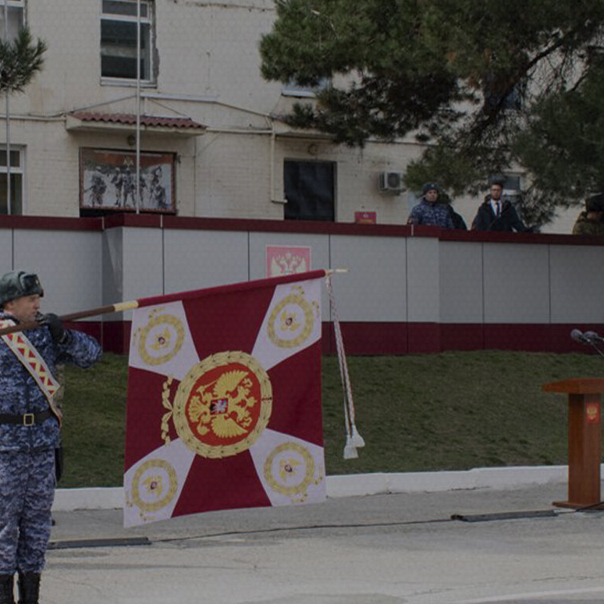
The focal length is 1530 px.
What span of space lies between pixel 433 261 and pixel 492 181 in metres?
3.81

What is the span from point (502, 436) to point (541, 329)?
15.7 feet

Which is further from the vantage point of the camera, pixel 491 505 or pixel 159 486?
pixel 491 505

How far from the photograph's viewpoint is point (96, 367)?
18389mm

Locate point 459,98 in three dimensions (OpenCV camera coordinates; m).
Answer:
(2.62, -3.39, 25.36)

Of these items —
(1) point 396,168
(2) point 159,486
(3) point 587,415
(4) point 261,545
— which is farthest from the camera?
(1) point 396,168

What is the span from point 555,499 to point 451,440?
8.93 ft

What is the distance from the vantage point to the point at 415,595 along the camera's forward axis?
9.12 meters

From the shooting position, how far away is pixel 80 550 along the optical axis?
1108 centimetres

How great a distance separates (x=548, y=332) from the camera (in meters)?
22.4

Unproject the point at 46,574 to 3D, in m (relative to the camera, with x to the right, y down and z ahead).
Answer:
(-1.64, 1.75, 9.86)

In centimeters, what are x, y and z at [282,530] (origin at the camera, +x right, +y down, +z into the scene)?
(-16, 187, 1253)

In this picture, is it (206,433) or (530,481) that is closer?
(206,433)

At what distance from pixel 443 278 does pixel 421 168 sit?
68.6 inches

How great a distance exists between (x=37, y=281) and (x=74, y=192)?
21.7m

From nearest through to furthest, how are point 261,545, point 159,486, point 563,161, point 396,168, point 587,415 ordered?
1. point 159,486
2. point 261,545
3. point 587,415
4. point 563,161
5. point 396,168

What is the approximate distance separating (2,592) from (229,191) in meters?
23.7

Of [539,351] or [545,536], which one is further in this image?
[539,351]

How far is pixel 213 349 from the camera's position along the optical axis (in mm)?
9210

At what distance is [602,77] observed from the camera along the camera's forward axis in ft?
65.6

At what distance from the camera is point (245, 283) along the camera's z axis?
947cm

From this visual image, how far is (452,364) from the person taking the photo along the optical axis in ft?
68.0

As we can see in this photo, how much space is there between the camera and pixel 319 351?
9744 millimetres
